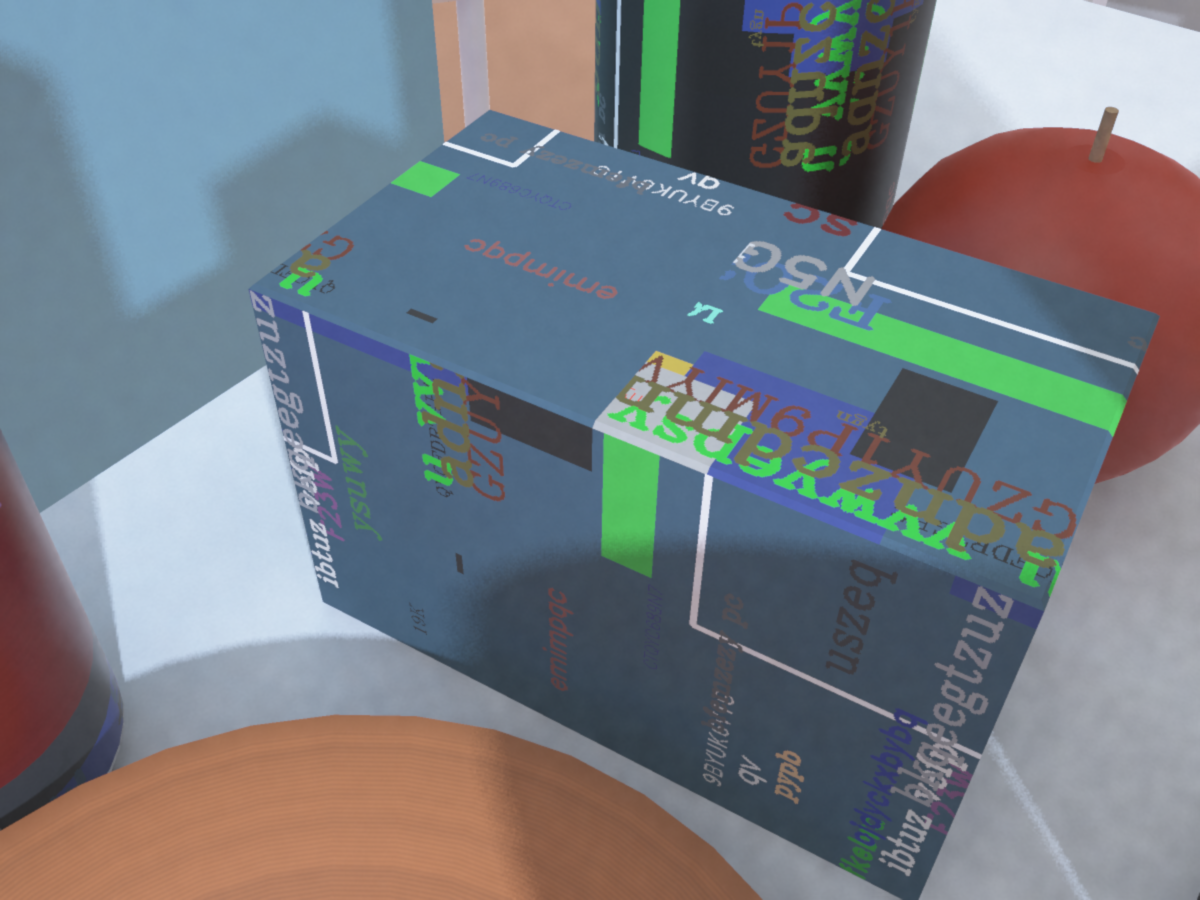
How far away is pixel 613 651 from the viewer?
0.624 feet

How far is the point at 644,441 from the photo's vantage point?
15.6 cm

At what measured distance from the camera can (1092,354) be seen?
17.1 centimetres

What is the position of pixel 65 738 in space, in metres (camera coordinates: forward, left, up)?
(0.187, 0.084, -0.045)

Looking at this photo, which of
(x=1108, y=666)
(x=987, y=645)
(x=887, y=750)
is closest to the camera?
(x=987, y=645)

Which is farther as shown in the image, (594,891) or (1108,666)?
(1108,666)

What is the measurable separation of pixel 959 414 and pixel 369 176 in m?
0.588

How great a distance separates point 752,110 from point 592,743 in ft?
0.424

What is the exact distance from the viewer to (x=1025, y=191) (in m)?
0.220

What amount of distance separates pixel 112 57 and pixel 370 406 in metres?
0.427

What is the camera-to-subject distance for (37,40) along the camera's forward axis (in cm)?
49.9

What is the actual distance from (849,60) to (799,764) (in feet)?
0.453

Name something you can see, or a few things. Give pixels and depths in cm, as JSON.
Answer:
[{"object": "box", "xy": [697, 470], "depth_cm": 15.4}]

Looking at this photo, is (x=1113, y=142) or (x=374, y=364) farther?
(x=1113, y=142)

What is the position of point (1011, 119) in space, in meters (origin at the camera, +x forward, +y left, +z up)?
(0.379, -0.132, 0.106)

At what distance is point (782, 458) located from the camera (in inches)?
6.07

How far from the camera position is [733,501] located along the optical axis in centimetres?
15.4

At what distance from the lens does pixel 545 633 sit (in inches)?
7.77
